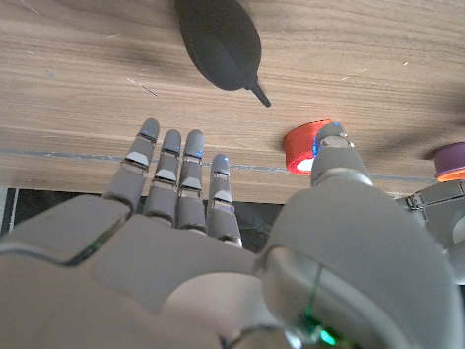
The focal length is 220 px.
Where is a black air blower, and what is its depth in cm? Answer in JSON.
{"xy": [218, 38], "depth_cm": 14.7}
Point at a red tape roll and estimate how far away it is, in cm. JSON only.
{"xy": [306, 150], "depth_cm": 30.7}
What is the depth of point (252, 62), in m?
0.169
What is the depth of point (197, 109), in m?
0.289
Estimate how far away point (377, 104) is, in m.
0.276
